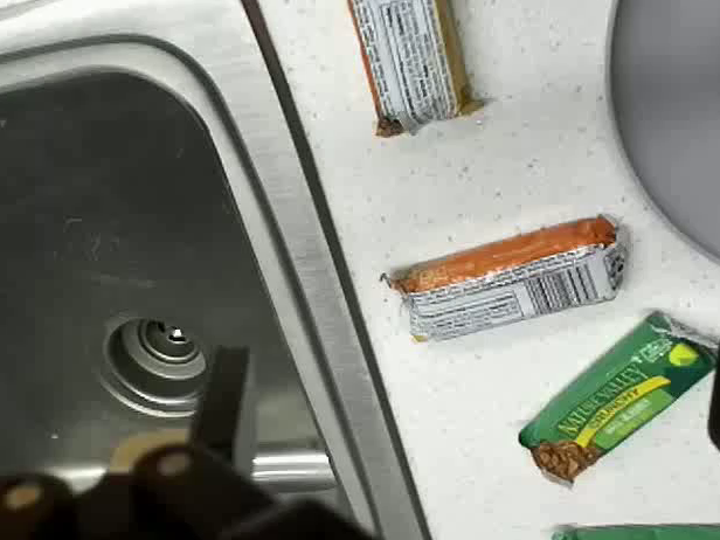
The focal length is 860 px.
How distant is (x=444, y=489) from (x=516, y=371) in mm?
107

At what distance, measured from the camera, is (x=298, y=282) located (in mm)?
473

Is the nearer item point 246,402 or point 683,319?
point 246,402

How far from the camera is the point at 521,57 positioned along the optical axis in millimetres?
391

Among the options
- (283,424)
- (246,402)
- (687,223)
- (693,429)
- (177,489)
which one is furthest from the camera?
(283,424)

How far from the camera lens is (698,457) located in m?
0.50

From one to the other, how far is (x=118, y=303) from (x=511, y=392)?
9.53 inches

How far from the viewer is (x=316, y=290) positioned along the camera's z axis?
0.47 meters

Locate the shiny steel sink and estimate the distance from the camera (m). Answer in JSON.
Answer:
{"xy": [295, 219], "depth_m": 0.450}

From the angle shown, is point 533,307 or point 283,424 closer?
point 533,307

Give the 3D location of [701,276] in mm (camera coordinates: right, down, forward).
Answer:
(168, 3, 431)

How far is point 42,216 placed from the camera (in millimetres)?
491

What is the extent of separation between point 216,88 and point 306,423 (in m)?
0.23

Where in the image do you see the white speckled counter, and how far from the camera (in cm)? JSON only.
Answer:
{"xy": [538, 161], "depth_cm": 41.6}

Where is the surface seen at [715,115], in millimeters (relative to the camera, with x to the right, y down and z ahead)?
(156, -68, 385)

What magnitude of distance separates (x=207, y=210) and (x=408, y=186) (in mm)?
111

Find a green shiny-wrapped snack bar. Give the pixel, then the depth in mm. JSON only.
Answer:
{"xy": [618, 389], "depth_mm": 474}

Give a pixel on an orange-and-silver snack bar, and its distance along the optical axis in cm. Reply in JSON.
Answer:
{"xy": [516, 281], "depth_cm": 42.8}

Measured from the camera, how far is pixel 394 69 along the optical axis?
0.37 metres

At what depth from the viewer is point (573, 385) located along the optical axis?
1.582ft

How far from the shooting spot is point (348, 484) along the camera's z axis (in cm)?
54.3
